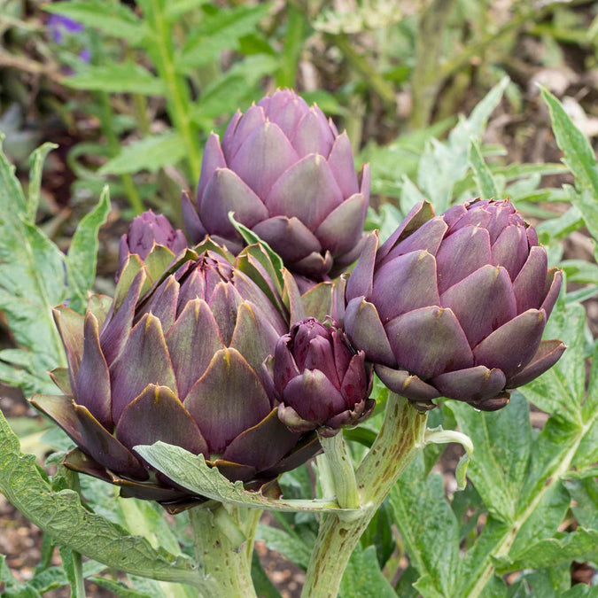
> Given 66 centimeters, is the artichoke at <174, 377> nearer the camera than that? (yes/no)
Yes
> How far is the spot at pixel <319, 171> beyond the spot at pixel <138, 369> as seen from the camera, in cm? Digits only.
8.1
> Find the depth of the green leaf at <218, 484>. Give it in cm. Digits only.
43.0
> How far does the camera sit from the spot at pixel <240, 378>, in cm? Digits only.
43.8
